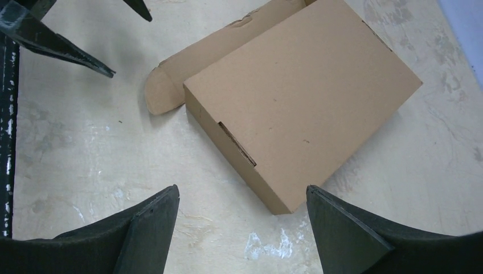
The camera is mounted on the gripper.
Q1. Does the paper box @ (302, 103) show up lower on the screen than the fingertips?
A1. no

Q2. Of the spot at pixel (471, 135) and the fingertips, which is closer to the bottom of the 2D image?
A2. the fingertips

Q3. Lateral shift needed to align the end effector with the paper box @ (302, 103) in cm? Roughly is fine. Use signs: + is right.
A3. +7

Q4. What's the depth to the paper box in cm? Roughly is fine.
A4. 29

